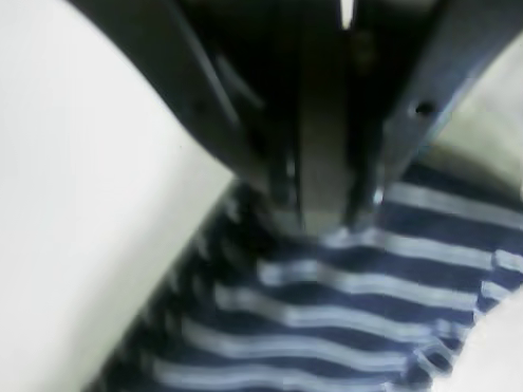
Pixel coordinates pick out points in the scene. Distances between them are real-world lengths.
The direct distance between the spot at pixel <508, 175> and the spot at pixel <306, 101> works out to 32.8 cm.
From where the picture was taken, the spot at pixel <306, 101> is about 9.2 cm away.
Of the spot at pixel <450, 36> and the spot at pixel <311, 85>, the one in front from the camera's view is the spot at pixel <450, 36>.
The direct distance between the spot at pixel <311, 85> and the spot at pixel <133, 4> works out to 3.5 cm.
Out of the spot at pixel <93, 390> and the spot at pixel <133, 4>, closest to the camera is the spot at pixel <133, 4>.
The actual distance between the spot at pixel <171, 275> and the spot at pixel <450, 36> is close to 28.0 cm.
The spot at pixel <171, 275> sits 33.1 cm from the camera.
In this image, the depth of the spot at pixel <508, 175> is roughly 37.8 cm.
